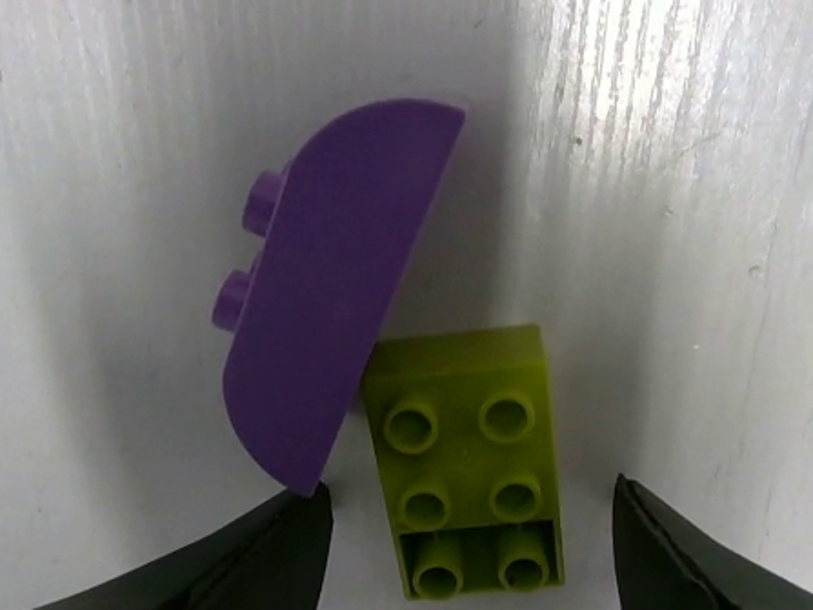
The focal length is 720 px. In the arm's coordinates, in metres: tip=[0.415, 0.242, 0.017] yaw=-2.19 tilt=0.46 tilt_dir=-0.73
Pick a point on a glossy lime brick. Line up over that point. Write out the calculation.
Glossy lime brick: pixel (457, 403)
Where the gripper would land: (466, 479)
Offset right in the image ≈ -0.001 m
Offset up in the image ≈ 0.026 m
Image right, in the arm's axes = (cos(yaw), sin(yaw)) = (cos(-2.19), sin(-2.19)) = (-0.580, -0.814)
Image up, in the arm's axes = (-sin(yaw), cos(yaw)) = (0.814, -0.580)
Move = offset right × image right + offset up × image up = -0.001 × (-0.580, -0.814) + 0.026 × (0.814, -0.580) = (0.022, -0.014) m
New position = tip + move = (0.415, 0.242) + (0.022, -0.014) = (0.437, 0.228) m
Length of the move = √(0.022² + (-0.014)²) = 0.026 m
Lined up already (within 0.02 m)? 0.026 ≥ 0.02, so no
